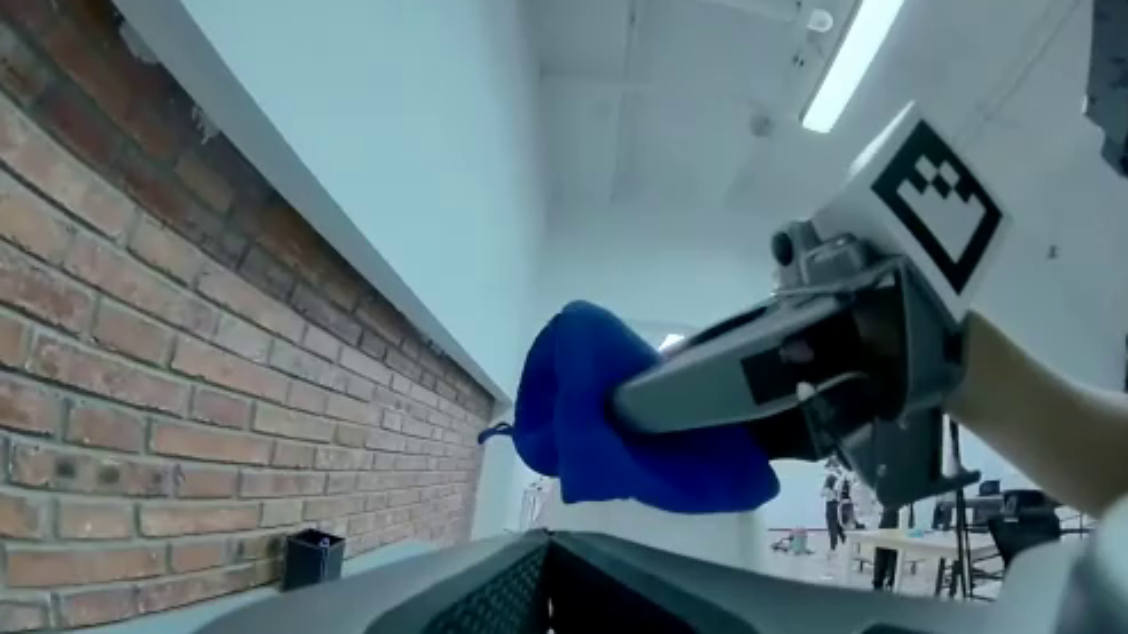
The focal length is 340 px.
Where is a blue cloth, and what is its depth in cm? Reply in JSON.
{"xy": [586, 353], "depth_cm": 16.0}
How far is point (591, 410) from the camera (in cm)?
15.3
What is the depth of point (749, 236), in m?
2.511
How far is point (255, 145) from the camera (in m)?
0.347
